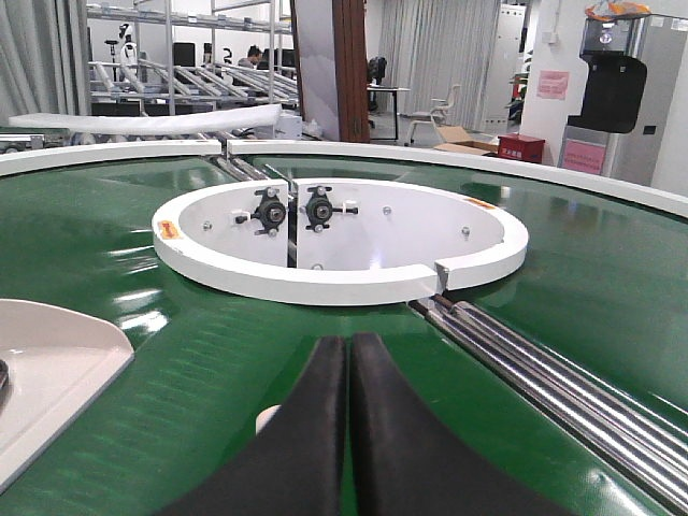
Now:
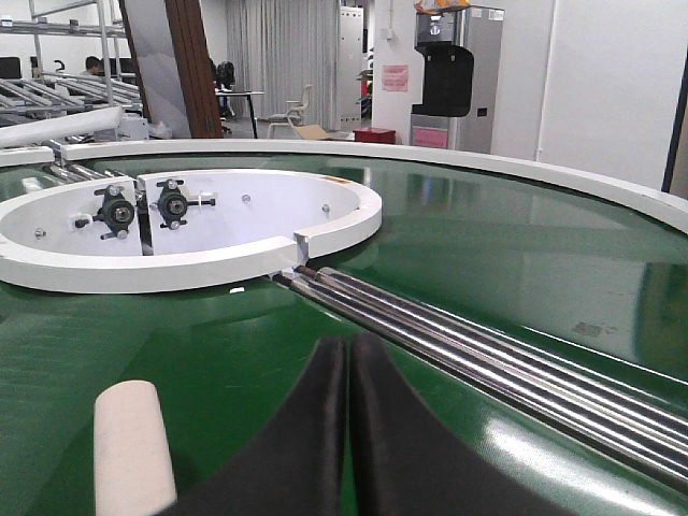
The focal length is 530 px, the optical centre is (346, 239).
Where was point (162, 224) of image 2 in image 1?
[308, 225]
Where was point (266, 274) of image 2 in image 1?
[403, 301]
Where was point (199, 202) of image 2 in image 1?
[343, 210]
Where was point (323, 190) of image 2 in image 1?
[465, 213]
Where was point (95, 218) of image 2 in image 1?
[252, 216]
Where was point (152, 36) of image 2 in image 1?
[316, 38]
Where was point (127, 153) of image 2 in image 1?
[282, 151]
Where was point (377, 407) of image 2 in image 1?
on the gripper
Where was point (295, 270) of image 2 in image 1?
[430, 298]
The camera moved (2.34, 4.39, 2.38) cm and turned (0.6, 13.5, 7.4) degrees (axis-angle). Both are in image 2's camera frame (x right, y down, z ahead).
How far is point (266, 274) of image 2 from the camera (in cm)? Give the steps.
Same point in image 1: (403, 301)
Lens distortion: small
Without the rotation = (403, 301) rotated by (-0.6, -13.5, -7.4) degrees = (286, 307)
Parallax in y = 307 - 274 = 33 px
Pixels from centre = 307 - 239 = 68 px
Depth = (focal length · move down - pixels from centre · move ahead) / parallax = (530 · 4.39 - 68 · 2.38) / 33 = (2326.7 - 161.84) / 33 = 2164.86 / 33 = 65.6 cm
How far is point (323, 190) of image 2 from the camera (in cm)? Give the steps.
Same point in image 1: (465, 213)
Lens distortion: small
Without the rotation = (465, 213) rotated by (-0.6, -13.5, -7.4) degrees = (335, 212)
Parallax in y = 212 - 190 = 22 px
Pixels from centre = 212 - 239 = -27 px
Depth = (focal length · move down - pixels from centre · move ahead) / parallax = (530 · 4.39 - (-27) · 2.38) / 22 = (2326.7 - (-64.26)) / 22 = 2390.96 / 22 = 108.7 cm
